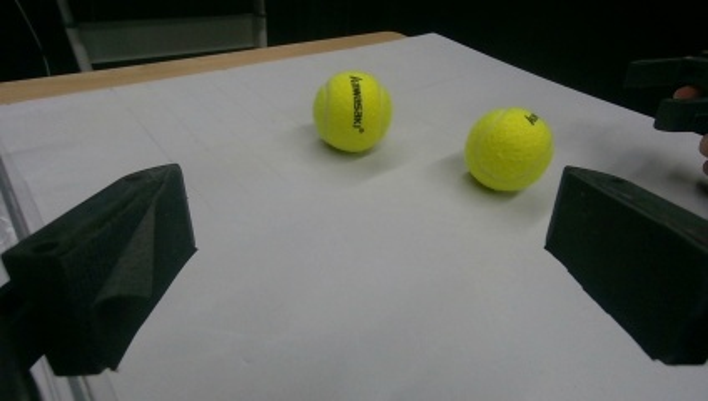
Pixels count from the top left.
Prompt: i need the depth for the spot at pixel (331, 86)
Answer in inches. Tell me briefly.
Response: Estimated at 11.3 in.

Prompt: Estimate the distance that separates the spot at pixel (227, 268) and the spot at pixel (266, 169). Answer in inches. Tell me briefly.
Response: They're about 4.0 in apart.

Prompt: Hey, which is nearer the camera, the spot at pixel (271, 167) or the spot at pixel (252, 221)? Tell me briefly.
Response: The spot at pixel (252, 221) is nearer the lens.

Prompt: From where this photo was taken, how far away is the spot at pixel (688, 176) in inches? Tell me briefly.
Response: The spot at pixel (688, 176) sits about 14.6 in away.

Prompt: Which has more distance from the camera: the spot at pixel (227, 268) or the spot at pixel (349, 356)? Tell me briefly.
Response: The spot at pixel (227, 268) lies farther out.

